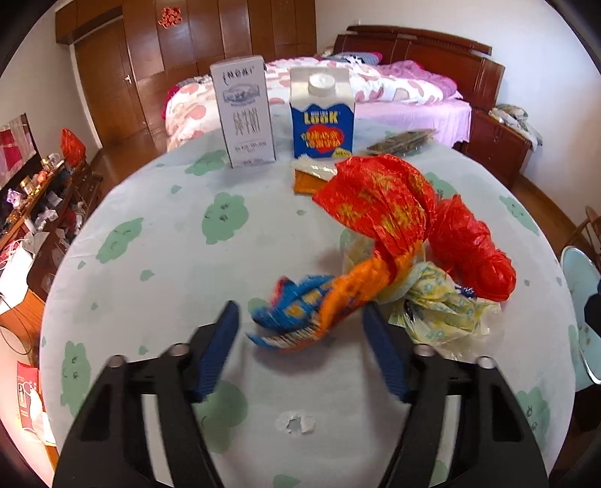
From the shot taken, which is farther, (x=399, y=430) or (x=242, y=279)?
(x=242, y=279)

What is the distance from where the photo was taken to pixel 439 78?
44.55 inches

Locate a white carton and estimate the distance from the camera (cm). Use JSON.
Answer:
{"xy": [244, 113], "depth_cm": 21.2}

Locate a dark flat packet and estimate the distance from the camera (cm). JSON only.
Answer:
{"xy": [402, 141], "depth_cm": 25.5}

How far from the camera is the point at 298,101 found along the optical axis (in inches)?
8.38

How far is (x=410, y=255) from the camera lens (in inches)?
4.00

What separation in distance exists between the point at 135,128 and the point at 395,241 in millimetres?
3783

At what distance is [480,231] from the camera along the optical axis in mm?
124

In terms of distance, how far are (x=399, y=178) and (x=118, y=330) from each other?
21.5cm

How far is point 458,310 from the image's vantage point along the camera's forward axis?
0.10 meters

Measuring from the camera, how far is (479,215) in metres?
0.18

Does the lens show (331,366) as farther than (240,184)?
No

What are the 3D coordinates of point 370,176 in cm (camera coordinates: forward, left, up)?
(11.6, -3.7, 3.7)

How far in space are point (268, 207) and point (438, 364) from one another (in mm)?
180

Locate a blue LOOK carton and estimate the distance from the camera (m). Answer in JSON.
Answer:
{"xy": [323, 116], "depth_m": 0.227}

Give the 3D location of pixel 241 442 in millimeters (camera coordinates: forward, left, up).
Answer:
(87, 32, -104)

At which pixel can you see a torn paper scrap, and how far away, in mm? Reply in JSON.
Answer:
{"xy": [295, 424], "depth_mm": 95}

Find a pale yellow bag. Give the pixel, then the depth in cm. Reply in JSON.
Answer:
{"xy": [440, 304], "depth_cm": 10.3}

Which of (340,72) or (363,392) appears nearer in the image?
(363,392)

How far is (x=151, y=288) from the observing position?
15.1 centimetres

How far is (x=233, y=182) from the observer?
236 mm

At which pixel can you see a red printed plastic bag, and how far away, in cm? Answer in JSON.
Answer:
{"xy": [379, 195], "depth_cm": 11.1}

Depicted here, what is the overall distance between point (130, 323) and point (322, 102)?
0.892 ft
